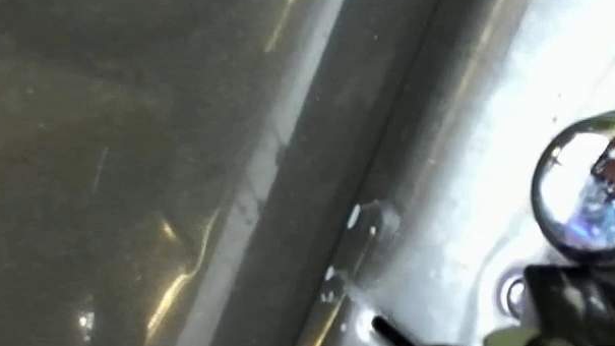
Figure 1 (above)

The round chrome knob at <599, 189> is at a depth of 157 mm.
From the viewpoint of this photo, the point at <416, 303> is 204 mm away.
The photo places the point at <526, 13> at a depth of 186 mm.
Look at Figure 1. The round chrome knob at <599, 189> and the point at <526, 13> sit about 53 mm from each other.
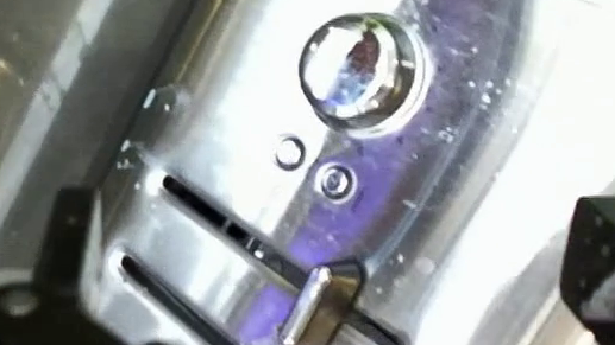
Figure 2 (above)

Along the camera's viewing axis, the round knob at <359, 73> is 266 mm out.
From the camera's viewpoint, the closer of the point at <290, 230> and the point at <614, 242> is the point at <614, 242>.
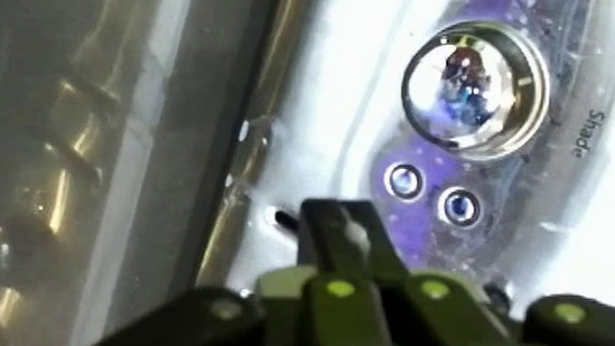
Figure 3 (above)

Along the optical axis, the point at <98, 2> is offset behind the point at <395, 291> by 130 mm.
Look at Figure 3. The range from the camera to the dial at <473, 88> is 239 mm.
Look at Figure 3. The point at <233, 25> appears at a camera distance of 304 mm.
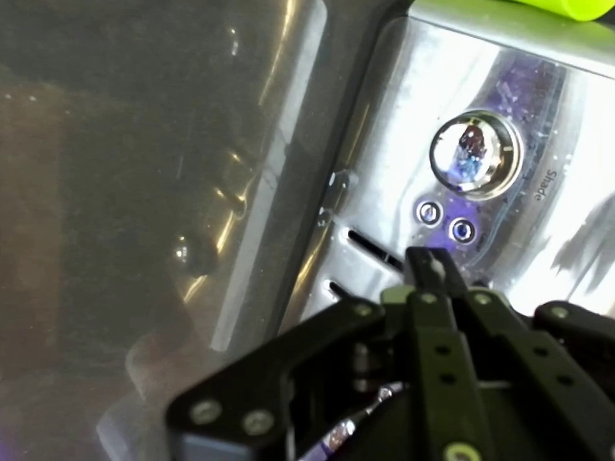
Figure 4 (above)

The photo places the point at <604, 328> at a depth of 108 mm.
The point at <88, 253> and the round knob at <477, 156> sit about 188 mm from each other.
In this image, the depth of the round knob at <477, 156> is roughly 194 mm.
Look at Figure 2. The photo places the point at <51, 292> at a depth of 117 mm.
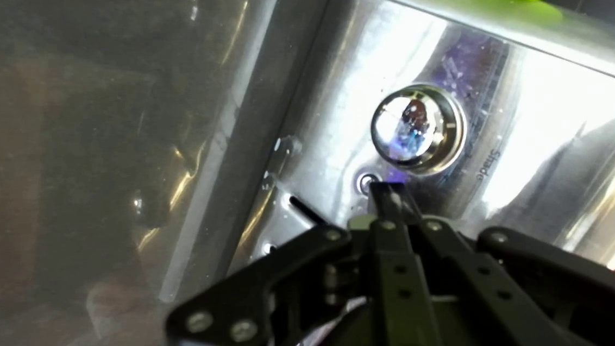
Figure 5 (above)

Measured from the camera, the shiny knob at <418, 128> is 165 mm away.
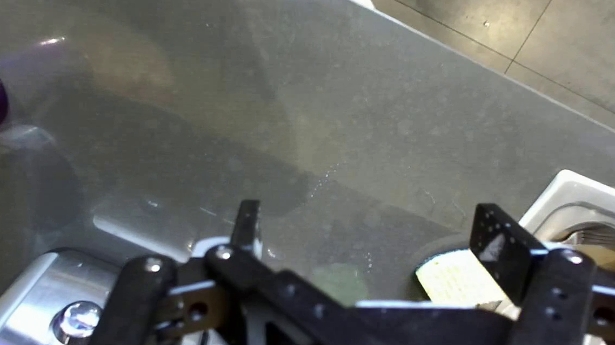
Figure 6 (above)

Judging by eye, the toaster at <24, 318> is 296 mm from the camera.
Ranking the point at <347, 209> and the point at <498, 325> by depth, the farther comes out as the point at <347, 209>.
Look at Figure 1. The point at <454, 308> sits 194 mm from the camera.
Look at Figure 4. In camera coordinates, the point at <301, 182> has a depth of 291 mm.
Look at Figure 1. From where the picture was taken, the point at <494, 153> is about 188 mm away.
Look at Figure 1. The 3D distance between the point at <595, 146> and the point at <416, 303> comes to 71 mm.
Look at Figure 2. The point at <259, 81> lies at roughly 295 mm from the camera.
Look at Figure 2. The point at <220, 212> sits 298 mm from the camera.
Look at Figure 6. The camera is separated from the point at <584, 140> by 387 mm.
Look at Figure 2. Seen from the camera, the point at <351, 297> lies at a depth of 271 mm.
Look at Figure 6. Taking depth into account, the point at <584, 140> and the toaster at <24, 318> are 510 mm apart.
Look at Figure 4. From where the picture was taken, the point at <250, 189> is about 277 mm away.
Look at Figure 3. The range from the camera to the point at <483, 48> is 237 mm.
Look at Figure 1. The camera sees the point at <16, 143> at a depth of 203 mm.
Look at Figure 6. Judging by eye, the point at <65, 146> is 358 mm from the camera.
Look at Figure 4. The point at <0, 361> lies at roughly 238 mm from the camera.
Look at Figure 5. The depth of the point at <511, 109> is 154 mm.
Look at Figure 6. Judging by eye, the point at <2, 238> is 385 mm from the camera.
